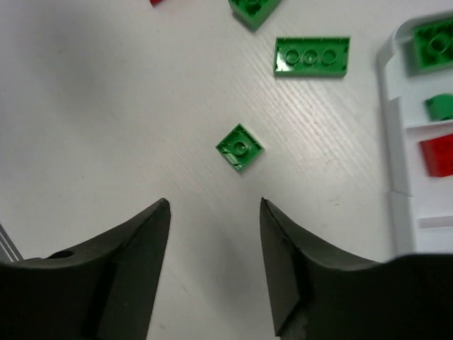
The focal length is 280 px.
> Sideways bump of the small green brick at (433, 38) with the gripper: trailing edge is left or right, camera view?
left
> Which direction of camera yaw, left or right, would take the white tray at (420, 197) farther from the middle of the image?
left
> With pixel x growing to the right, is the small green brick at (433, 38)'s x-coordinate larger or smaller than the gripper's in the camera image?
larger
